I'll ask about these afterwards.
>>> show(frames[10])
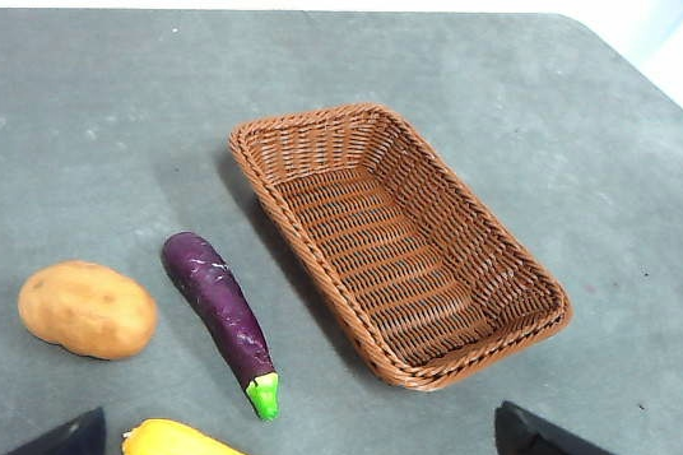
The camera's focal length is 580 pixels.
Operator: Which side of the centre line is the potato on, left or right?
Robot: left
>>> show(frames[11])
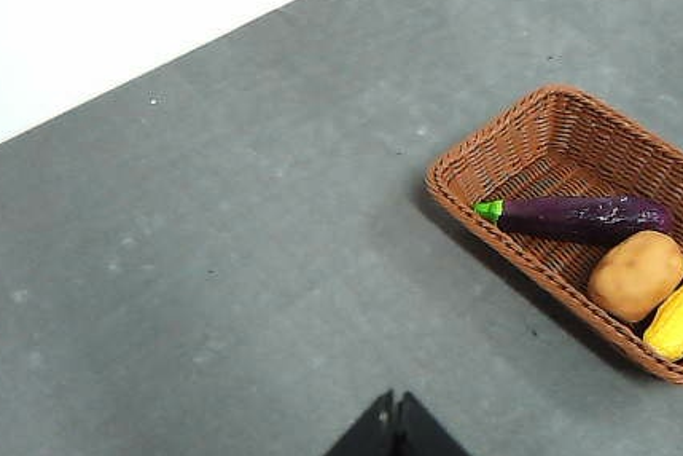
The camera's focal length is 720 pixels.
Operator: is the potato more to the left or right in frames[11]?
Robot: right
